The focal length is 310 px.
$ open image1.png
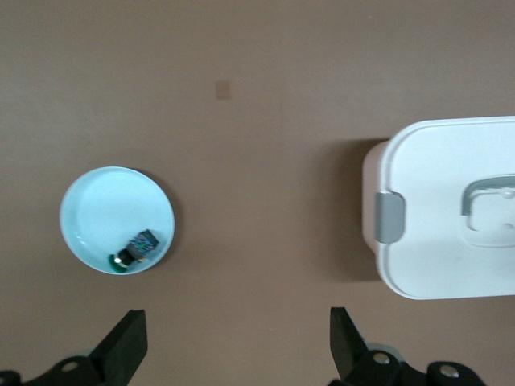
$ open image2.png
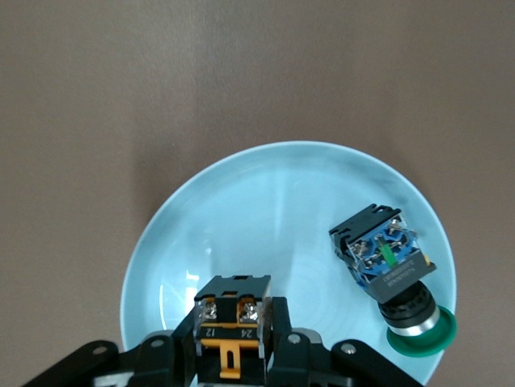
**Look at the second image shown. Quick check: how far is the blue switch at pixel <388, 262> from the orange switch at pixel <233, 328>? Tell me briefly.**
approx 8.5 cm

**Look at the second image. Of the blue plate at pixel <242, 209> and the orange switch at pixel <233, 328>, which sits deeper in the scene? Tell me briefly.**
The blue plate, I'd say.

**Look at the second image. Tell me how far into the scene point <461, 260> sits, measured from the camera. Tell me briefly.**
Close to 19.7 cm.

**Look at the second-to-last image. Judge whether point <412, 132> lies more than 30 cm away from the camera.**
yes

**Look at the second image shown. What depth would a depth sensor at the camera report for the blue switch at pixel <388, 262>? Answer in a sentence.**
The camera is 15.7 cm from the blue switch at pixel <388, 262>.

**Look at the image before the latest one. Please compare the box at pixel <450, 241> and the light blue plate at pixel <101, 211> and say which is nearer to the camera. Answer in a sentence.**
The box is closer to the camera.

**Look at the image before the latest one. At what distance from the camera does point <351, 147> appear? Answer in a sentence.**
I'd estimate 52.9 cm.

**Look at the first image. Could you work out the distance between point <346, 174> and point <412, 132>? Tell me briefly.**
About 16.4 cm, straight-line.

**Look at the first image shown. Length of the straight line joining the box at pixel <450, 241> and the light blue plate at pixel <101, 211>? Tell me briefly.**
Looks like 53.5 cm.

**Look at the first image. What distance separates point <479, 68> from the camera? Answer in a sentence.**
I'd say 51.6 cm.

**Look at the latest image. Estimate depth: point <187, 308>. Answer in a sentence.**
I'd estimate 17.7 cm.

